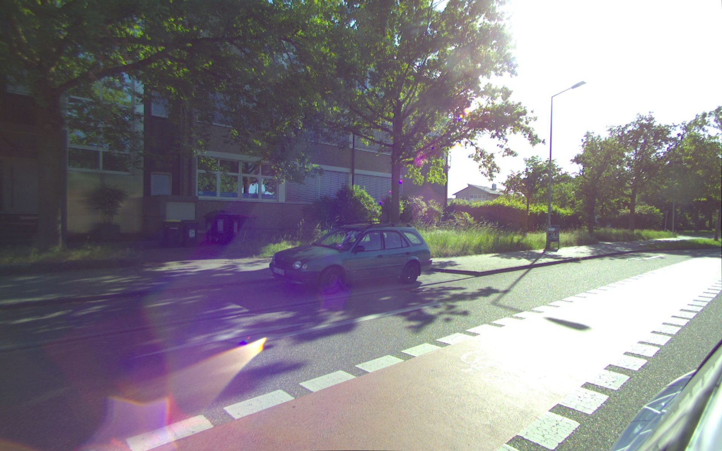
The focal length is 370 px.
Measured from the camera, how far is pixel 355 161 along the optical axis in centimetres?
2541

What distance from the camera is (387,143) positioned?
16913 millimetres

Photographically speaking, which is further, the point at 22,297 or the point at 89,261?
the point at 89,261

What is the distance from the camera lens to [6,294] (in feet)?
20.8

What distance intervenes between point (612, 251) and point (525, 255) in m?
6.90

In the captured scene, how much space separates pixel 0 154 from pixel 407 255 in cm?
1645

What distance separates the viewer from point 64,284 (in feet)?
23.5

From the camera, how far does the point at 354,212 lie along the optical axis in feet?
58.4

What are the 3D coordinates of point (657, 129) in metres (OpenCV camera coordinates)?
(28.79, -8.39, 35.60)

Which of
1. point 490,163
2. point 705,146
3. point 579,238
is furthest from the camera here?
point 705,146

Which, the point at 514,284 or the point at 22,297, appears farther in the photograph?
the point at 514,284

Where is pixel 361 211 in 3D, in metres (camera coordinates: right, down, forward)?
(0.27, -0.44, 17.79)

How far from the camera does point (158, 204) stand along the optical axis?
1464 centimetres

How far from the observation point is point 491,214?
28602 mm

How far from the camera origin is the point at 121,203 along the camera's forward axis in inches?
651

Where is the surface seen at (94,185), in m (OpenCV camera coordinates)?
(-9.87, -1.31, 14.09)

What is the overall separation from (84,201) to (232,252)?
8.23 metres

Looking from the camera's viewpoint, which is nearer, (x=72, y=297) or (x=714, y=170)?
(x=72, y=297)

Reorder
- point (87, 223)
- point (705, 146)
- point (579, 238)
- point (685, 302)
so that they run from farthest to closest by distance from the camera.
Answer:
point (705, 146) → point (579, 238) → point (87, 223) → point (685, 302)

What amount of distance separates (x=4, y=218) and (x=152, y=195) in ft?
17.3

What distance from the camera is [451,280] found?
9874 millimetres

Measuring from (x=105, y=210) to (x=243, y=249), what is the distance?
230 inches

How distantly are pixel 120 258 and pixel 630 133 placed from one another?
4534 centimetres
